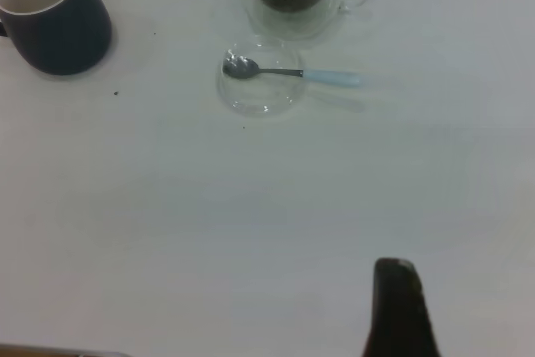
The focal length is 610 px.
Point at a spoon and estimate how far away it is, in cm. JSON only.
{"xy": [238, 66], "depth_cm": 57.5}
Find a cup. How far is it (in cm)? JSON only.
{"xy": [53, 14], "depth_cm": 51.5}
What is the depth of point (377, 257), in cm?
47.6
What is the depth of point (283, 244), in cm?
48.7
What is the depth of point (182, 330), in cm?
45.8
